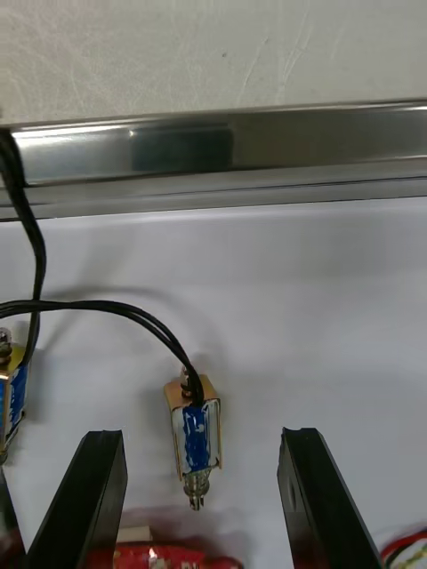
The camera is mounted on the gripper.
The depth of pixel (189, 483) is 12 cm.
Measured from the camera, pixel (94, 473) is 8 cm away.
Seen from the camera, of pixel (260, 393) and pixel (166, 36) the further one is pixel (260, 393).
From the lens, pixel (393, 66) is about 10 cm away.
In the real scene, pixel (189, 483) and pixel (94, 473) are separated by 5 cm, point to point.
